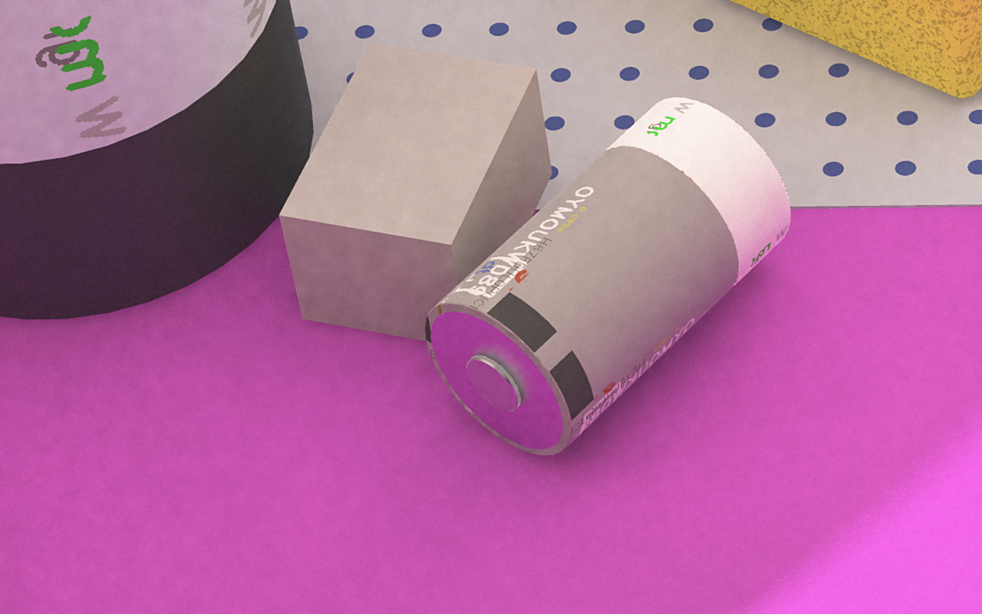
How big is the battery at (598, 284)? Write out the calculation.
True size ~ 6.9 cm
Edges: (465, 409), (754, 140)
Apparent size = sqrt((754 - 465)**2 + (409 - 140)**2) = 395 px
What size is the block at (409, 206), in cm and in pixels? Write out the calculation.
True size ~ 5.4 cm
Edges: (346, 326), (487, 61)
Apparent size = sqrt((487 - 346)**2 + (326 - 61)**2) = 300 px
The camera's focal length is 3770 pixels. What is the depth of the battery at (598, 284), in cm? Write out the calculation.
Distance from the camera = focal length * true size / apparent size = 3770 * 6.9 / 395 = 65.9 cm
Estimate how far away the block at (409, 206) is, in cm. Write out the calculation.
Distance from the camera = focal length * true size / apparent size = 3770 * 5.4 / 300 = 67.9 cm
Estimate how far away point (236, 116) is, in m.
0.677
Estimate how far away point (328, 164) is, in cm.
67.0
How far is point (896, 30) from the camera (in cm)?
69.7
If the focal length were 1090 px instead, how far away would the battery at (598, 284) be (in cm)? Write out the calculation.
Distance from the camera = focal length * true size / apparent size = 1090 * 6.9 / 395 = 19.0 cm
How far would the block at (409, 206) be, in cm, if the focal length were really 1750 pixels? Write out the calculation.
Distance from the camera = focal length * true size / apparent size = 1750 * 5.4 / 300 = 31.5 cm
